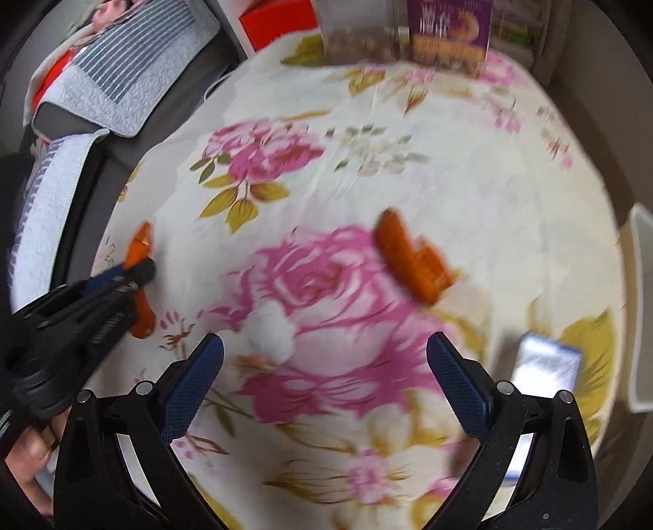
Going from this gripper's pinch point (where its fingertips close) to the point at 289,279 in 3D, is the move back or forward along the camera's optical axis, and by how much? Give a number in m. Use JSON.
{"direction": "forward", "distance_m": 0.044}

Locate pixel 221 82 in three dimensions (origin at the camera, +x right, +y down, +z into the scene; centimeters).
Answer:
(-43.3, -75.4, 75.9)

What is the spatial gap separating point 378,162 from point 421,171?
0.115 ft

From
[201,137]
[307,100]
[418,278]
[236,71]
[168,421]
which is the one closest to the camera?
[168,421]

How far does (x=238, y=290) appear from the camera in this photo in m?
0.179

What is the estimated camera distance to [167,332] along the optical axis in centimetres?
18.1

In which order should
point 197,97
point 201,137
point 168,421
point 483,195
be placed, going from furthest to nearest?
point 197,97 → point 201,137 → point 483,195 → point 168,421

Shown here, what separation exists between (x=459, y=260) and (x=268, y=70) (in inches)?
13.82

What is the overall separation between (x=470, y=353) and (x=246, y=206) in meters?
0.202

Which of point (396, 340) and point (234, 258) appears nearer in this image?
point (396, 340)

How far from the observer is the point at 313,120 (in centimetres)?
22.0

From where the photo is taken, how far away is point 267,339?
0.533ft

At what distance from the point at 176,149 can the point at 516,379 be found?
0.415m

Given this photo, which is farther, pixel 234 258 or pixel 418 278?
pixel 234 258

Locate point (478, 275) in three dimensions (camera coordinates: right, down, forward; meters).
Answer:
(0.099, 0.006, 0.144)

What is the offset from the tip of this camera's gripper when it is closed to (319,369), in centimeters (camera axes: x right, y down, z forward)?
(-0.6, 2.9, 2.0)

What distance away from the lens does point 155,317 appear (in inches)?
7.43

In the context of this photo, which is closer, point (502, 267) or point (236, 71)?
point (502, 267)

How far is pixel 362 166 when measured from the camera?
188 mm

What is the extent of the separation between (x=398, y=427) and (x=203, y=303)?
168mm

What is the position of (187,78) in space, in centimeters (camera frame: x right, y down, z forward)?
(-48.0, -64.9, 58.4)

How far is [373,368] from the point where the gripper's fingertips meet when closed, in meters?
0.040

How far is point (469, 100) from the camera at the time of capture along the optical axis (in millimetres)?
185

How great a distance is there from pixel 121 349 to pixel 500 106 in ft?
1.557

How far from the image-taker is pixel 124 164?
463 mm

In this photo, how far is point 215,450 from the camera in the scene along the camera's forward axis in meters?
0.141

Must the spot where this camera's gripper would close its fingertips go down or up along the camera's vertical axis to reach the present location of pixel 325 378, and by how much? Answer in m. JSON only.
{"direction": "down", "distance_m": 0.034}
